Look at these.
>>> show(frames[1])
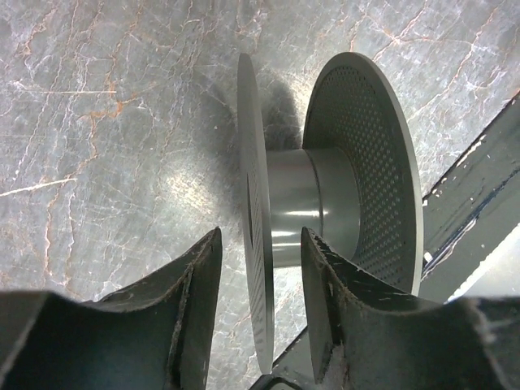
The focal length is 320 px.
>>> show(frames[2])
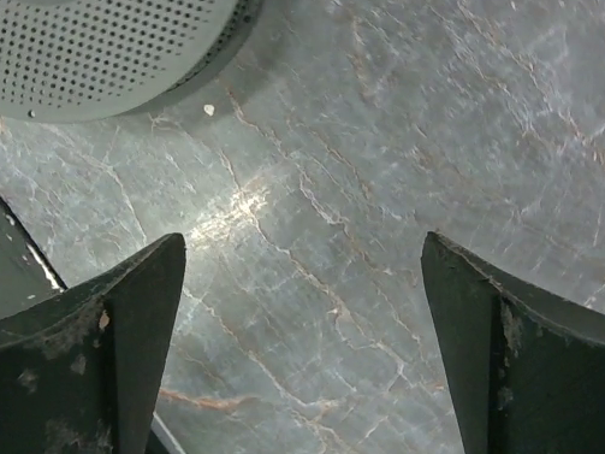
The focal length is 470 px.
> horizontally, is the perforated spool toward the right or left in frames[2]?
Left.
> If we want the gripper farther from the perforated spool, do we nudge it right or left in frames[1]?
Left.
